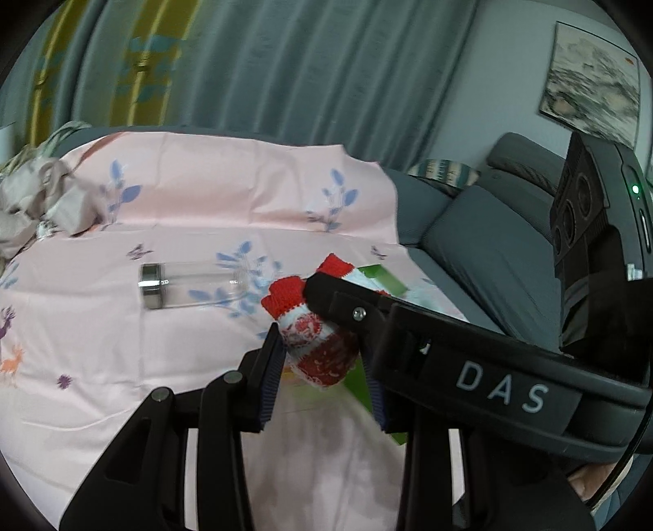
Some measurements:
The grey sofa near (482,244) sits 74 centimeters from the camera.
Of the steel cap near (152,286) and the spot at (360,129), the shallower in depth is the steel cap near (152,286).
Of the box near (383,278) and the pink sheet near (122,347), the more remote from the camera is the box.
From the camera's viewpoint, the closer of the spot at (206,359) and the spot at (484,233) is the spot at (206,359).
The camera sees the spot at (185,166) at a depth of 49 centimeters.
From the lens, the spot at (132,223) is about 46 centimeters away.
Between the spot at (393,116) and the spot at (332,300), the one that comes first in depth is the spot at (332,300).
